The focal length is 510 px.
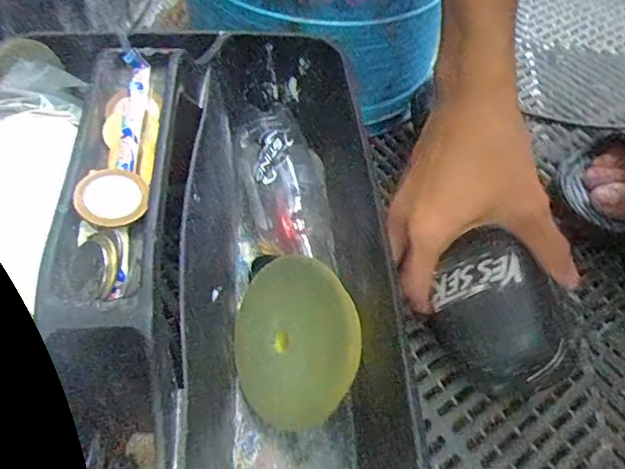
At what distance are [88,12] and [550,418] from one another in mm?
539

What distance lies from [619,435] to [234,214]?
1.042ft

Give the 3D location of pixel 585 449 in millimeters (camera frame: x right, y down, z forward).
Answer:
(179, 141, 335)

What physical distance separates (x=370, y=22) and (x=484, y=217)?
0.190 m

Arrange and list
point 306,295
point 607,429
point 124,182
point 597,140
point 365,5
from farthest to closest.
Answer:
1. point 597,140
2. point 365,5
3. point 607,429
4. point 306,295
5. point 124,182

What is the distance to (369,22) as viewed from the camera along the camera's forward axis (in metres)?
0.396

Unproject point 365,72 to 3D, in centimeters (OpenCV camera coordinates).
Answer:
(4.5, -13.7, 43.1)

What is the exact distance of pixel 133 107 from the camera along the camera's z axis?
24.7 centimetres

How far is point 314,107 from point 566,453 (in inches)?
12.22

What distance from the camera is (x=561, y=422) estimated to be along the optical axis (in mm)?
345

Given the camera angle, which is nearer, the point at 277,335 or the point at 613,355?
the point at 277,335

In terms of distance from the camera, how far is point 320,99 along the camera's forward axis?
0.419 metres

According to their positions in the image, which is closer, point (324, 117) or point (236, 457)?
point (236, 457)

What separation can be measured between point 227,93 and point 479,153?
0.688ft

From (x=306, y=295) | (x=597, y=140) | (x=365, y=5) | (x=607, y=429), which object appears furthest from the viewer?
(x=597, y=140)

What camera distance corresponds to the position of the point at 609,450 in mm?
337

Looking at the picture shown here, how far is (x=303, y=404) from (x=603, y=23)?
2.161 ft

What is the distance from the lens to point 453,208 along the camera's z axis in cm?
30.0

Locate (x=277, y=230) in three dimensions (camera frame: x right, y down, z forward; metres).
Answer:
(-0.028, -0.003, 0.403)

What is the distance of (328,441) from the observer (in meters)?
0.319

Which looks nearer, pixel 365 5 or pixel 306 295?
pixel 306 295

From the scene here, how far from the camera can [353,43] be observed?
1.321 feet

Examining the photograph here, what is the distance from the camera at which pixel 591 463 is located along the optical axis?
0.330 metres
